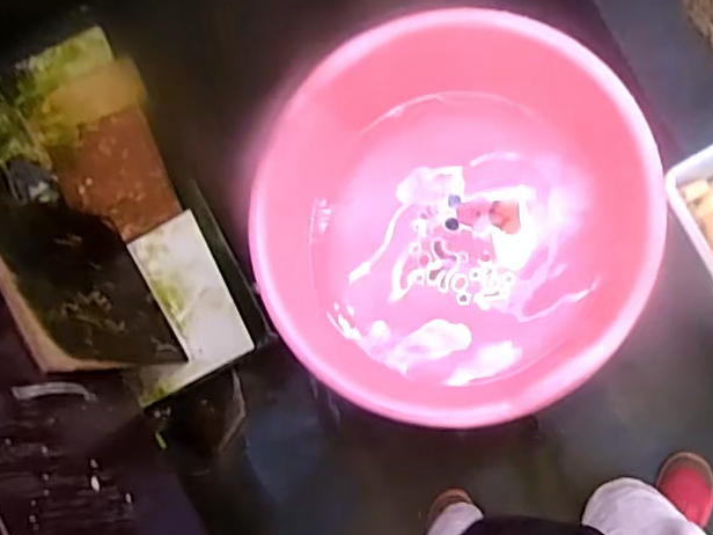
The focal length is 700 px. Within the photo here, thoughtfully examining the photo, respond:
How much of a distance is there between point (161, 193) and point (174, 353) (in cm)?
31.7

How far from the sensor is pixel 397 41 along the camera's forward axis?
1.09 m

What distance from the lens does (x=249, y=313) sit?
4.257 ft

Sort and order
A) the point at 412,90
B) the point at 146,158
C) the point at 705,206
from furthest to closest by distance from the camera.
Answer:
1. the point at 146,158
2. the point at 412,90
3. the point at 705,206

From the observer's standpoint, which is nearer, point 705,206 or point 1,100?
point 705,206

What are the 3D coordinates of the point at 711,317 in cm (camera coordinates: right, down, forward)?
(49.1, 7.2, 92.1)

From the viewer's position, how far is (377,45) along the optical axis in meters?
1.08

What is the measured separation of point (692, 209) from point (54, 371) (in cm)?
90.1

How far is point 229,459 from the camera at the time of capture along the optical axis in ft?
4.17

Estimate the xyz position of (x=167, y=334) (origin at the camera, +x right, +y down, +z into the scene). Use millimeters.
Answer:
(-322, 126, 1249)

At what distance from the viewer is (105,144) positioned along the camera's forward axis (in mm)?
1390

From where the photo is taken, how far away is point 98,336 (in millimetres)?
1096

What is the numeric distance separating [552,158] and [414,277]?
11.41 inches

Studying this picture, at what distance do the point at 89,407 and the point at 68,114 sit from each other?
67.6cm

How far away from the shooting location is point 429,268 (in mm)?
1191

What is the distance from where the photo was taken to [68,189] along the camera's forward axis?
4.515 ft

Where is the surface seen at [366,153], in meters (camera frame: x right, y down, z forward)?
(0.023, -0.172, 1.169)

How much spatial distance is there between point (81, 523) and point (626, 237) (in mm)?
804

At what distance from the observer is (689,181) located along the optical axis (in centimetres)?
95.8

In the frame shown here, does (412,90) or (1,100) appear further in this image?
(1,100)

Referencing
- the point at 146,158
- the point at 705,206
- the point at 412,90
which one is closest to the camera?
the point at 705,206

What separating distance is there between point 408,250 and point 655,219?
41.1cm

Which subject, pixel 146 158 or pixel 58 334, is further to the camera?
pixel 146 158
